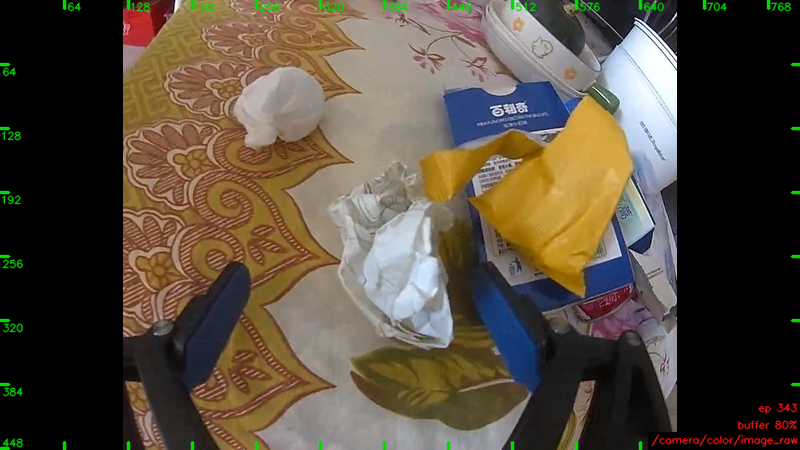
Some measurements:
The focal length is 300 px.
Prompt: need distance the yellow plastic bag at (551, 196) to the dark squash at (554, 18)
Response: 254 mm

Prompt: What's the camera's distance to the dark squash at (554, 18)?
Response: 233 mm

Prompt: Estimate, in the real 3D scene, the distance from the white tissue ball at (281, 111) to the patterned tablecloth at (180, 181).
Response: 65 mm

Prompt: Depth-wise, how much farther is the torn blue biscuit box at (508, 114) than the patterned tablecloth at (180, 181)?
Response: 65 mm

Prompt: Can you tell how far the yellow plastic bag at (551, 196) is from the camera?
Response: 126 mm

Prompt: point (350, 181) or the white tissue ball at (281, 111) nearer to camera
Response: the white tissue ball at (281, 111)

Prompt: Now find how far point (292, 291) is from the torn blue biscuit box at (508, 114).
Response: 172 mm

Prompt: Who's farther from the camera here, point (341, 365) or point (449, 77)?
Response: point (449, 77)

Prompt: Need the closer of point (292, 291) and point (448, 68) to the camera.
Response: point (292, 291)

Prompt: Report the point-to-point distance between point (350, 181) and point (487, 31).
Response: 270 mm

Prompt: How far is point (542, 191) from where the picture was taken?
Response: 128 mm

